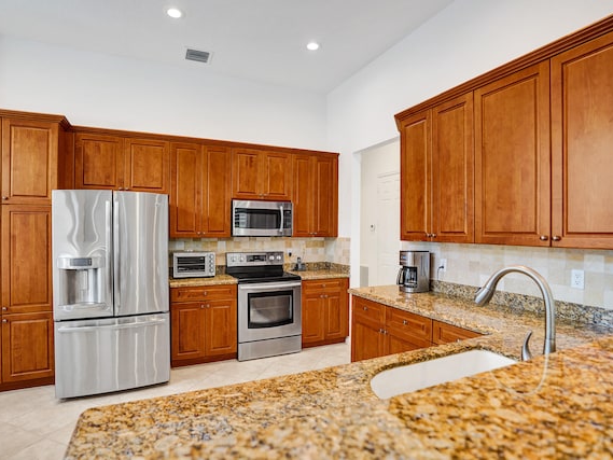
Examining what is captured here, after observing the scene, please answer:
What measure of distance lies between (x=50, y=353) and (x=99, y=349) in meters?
0.51

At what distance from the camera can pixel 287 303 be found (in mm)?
4004

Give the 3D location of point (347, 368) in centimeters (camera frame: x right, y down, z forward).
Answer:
(14, 46, 118)

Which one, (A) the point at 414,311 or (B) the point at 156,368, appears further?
(B) the point at 156,368

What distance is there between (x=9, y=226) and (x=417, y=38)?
156 inches

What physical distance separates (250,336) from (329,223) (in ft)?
5.59

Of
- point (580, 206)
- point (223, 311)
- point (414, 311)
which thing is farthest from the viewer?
point (223, 311)

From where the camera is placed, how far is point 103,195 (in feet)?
9.67

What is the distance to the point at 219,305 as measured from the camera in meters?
3.69

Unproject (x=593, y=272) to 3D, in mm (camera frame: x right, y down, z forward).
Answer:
(1590, 234, 1994)

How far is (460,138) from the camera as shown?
2.46m

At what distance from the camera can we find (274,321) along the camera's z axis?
3939mm

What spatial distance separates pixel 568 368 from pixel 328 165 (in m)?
3.86

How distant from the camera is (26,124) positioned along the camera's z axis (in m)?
2.96

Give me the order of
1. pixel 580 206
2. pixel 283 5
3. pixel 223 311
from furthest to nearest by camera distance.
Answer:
1. pixel 223 311
2. pixel 283 5
3. pixel 580 206

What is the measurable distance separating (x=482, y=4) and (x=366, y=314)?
8.20 feet

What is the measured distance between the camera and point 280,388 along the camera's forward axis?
3.35 feet

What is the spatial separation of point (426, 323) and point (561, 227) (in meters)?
0.94

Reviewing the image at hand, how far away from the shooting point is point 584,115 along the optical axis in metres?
1.75

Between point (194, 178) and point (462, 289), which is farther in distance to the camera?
point (194, 178)

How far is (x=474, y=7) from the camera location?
2705 mm

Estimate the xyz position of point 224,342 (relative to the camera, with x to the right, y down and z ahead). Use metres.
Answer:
(-0.87, 1.19, 3.72)

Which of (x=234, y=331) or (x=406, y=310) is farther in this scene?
(x=234, y=331)
